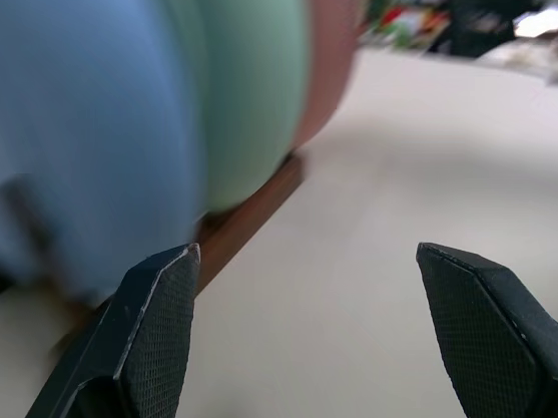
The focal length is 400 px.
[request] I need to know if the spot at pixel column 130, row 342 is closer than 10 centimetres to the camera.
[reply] Yes.
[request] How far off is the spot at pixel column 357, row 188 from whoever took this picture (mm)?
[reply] 292 millimetres.
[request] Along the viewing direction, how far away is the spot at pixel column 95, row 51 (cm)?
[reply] 9.4 centimetres.
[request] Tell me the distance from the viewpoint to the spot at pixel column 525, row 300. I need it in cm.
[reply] 6.8 centimetres.
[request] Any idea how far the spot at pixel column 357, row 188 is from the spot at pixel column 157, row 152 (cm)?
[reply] 20.3 centimetres.
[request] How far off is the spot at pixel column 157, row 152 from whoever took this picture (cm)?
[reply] 11.0 centimetres.
